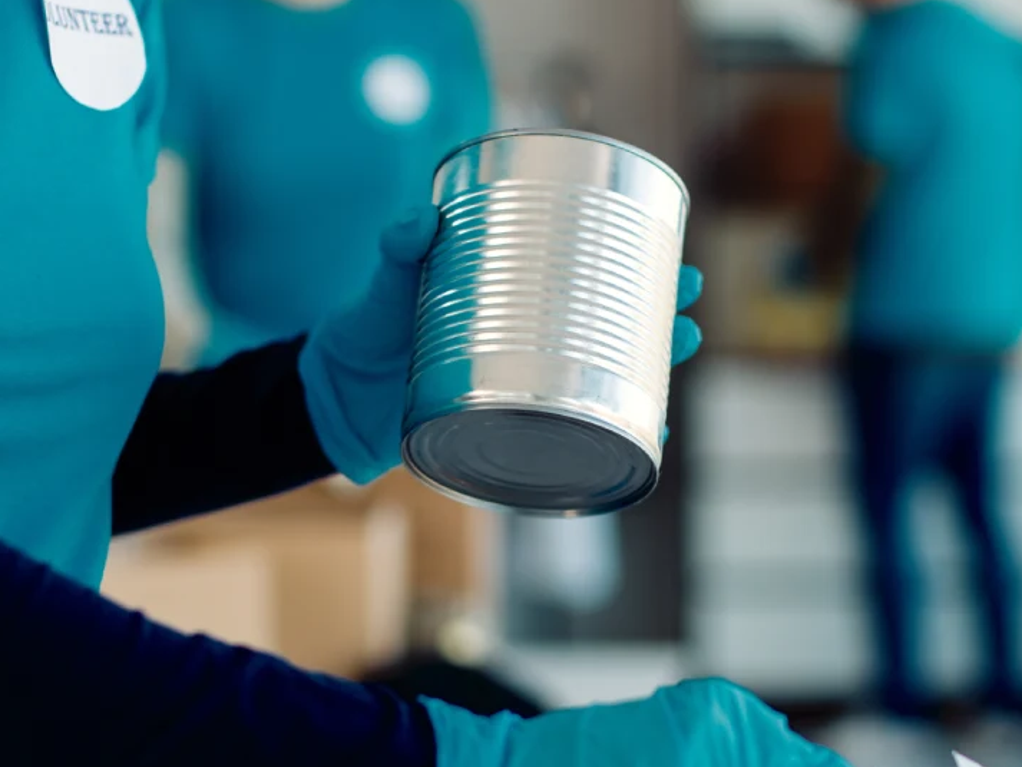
### Do you know how wide the metal can located at 543,326 is?
A) 0.15 m
B) 0.09 m
B

### How far is it from the metal can located at 543,326 over to the cardboard box located at 430,534?
A) 1.59 m
B) 1.11 m
C) 2.29 m
A

### Next: overall length of the metal can located at 543,326.
A) 0.13 m
B) 0.52 m
C) 0.07 m
D) 0.26 m
A

